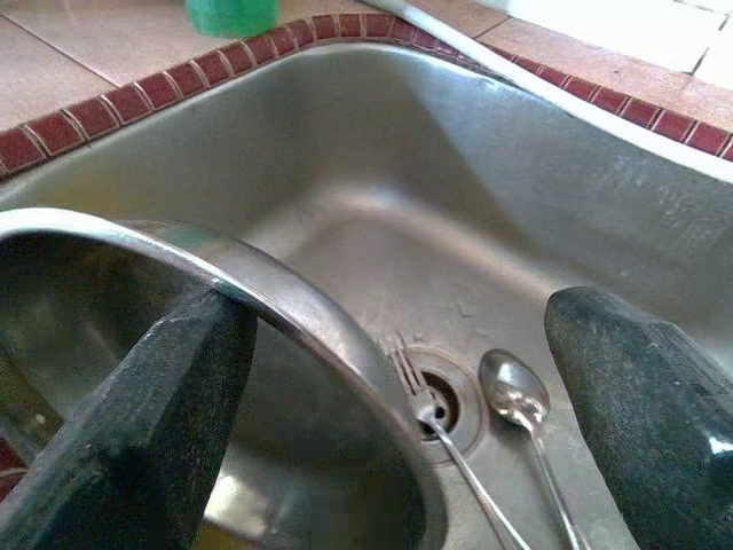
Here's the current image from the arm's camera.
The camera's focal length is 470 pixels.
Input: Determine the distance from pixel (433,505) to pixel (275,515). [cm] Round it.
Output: approx. 9 cm
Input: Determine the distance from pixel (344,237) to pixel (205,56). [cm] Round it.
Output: approx. 18 cm
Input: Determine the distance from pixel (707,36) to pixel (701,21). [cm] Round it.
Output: approx. 1 cm
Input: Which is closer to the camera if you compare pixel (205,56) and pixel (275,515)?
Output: pixel (275,515)
